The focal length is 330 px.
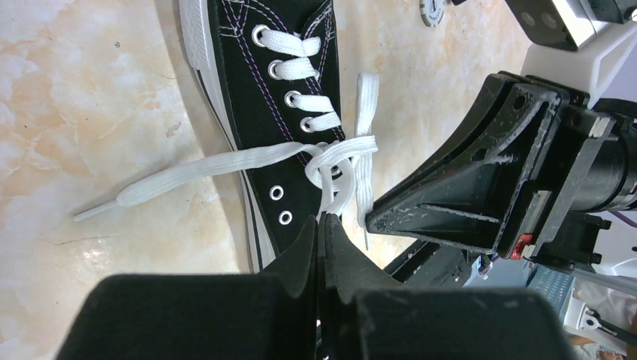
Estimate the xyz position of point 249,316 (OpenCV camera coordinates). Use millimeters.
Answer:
(-7, 13, 31)

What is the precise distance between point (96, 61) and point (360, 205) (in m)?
0.156

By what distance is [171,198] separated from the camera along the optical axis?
17.7 cm

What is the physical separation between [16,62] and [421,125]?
312mm

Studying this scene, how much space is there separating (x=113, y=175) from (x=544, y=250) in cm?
51.5

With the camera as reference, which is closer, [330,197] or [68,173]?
[68,173]

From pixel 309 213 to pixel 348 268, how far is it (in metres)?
0.119

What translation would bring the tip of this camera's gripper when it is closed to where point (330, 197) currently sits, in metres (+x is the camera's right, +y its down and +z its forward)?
(0.004, -0.009, 0.035)

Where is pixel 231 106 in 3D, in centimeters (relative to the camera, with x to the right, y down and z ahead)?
(-4.6, -3.7, 16.2)

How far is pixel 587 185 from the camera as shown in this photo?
18.0 cm

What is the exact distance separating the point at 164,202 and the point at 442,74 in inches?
12.00

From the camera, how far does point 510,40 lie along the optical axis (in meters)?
0.467

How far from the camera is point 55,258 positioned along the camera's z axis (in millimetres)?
146

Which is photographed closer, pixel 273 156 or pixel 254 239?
pixel 273 156

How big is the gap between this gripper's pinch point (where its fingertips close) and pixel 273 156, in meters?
0.050

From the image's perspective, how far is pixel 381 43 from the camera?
271mm

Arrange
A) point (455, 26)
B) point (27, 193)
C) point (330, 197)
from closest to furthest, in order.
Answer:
point (27, 193) → point (330, 197) → point (455, 26)

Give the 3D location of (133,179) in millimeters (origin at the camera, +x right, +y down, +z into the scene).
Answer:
(-96, 0, 162)

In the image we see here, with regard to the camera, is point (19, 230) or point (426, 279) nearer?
point (19, 230)

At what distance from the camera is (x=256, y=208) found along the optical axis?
196 millimetres

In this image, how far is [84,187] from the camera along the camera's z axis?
0.148m

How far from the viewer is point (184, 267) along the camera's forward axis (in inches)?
7.50

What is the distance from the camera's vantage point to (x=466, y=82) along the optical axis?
1.303 feet

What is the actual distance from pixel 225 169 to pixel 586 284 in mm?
1566

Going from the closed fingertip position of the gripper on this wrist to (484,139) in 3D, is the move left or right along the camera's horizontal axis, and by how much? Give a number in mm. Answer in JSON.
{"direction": "right", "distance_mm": 91}

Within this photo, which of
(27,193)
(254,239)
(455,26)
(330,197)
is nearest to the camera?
(27,193)

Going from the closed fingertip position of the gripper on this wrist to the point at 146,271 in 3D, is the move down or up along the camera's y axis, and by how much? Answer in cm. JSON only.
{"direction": "down", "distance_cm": 3.1}
